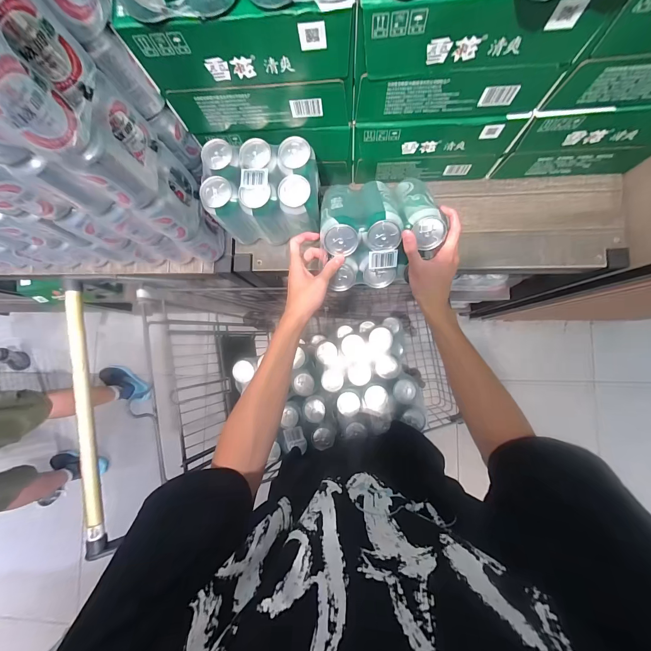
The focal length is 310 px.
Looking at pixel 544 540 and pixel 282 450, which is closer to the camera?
pixel 544 540

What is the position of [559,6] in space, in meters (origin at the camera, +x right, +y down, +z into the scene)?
(0.249, -0.339, 0.325)

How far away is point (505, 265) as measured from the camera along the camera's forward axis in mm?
606

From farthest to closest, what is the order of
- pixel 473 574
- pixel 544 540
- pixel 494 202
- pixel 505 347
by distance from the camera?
pixel 505 347 → pixel 494 202 → pixel 544 540 → pixel 473 574

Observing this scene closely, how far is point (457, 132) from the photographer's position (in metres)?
0.502

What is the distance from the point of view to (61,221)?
466 millimetres

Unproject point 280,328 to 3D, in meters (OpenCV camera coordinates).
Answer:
(-0.066, 0.005, 0.448)

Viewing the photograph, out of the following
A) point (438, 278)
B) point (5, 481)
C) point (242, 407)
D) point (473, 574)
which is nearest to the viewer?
point (473, 574)

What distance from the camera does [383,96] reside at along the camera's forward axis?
438 millimetres

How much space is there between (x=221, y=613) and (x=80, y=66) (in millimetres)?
519

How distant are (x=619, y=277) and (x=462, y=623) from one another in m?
0.781

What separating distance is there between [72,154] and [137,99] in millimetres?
161

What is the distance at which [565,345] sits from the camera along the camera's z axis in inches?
51.52

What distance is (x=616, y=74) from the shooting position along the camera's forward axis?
1.324 feet

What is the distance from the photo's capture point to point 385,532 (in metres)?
0.311

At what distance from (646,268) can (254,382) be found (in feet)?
2.535

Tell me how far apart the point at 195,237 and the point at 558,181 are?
724 mm

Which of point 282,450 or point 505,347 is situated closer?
point 282,450

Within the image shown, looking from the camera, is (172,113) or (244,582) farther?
(172,113)

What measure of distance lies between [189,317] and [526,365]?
4.924 ft

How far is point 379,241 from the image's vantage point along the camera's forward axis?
47.2 cm

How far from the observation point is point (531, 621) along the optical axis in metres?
0.209

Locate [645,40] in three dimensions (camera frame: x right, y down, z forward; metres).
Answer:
(0.379, -0.338, 0.362)
